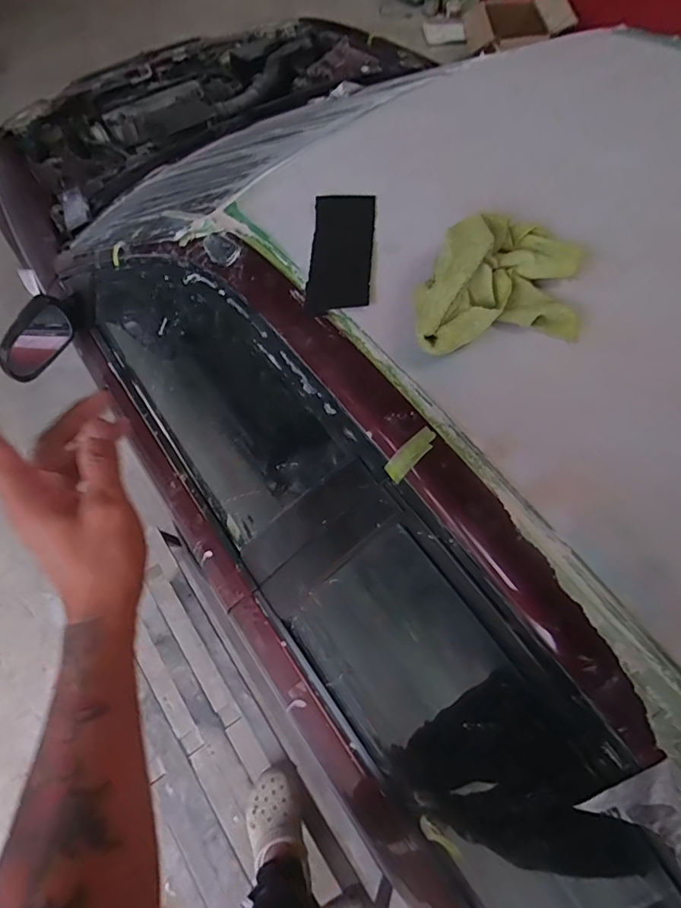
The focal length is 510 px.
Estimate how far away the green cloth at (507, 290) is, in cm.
62.1
